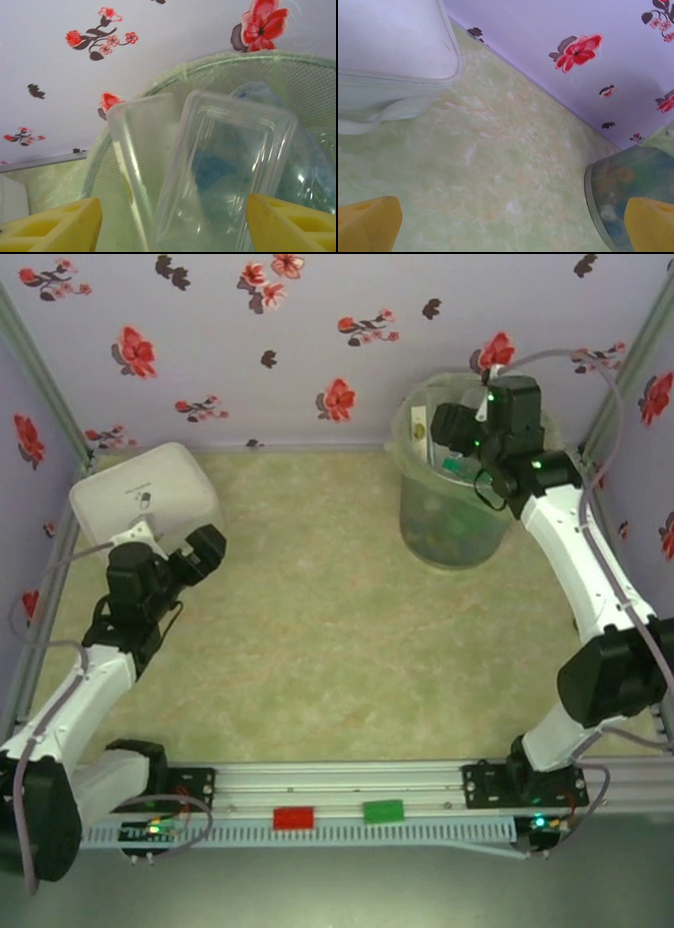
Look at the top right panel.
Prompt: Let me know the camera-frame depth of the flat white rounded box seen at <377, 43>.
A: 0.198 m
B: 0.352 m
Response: A

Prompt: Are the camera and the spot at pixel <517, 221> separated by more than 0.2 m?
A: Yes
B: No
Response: A

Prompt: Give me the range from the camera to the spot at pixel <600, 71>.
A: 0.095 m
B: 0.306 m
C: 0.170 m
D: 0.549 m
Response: D

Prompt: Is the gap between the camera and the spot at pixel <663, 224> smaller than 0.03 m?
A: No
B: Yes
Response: A

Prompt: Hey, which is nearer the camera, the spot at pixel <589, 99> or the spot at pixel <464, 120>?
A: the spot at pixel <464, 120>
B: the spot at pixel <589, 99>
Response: A

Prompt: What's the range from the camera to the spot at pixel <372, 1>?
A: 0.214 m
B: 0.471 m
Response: A

